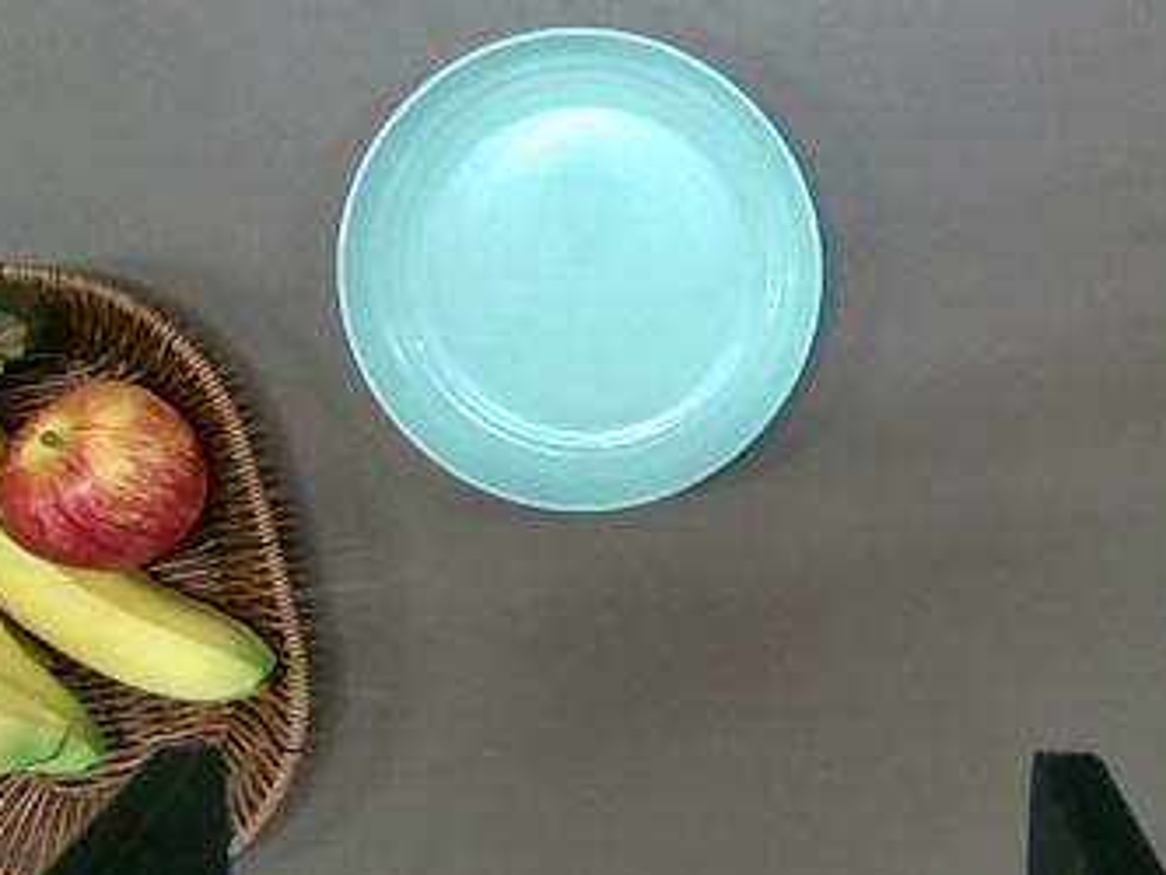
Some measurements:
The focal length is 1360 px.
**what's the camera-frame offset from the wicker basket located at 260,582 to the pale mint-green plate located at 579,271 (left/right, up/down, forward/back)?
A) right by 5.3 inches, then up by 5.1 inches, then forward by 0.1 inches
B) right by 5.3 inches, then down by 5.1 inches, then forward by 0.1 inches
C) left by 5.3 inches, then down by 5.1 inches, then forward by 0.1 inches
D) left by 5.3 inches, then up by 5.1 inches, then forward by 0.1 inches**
A) right by 5.3 inches, then up by 5.1 inches, then forward by 0.1 inches

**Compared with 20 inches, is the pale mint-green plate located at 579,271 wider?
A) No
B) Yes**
A) No

